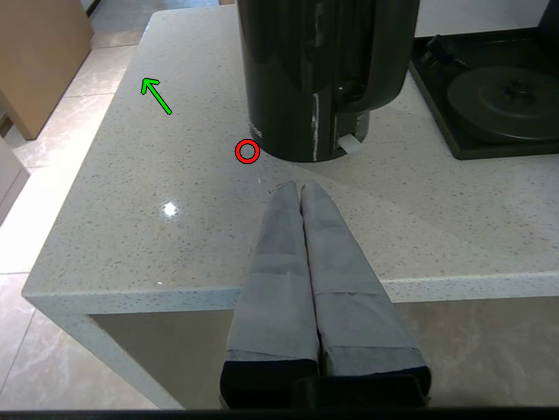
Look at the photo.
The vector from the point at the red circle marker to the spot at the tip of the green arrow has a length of 23.5 cm.
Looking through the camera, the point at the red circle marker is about 42.9 cm away.
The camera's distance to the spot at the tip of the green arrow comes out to 54.9 cm.
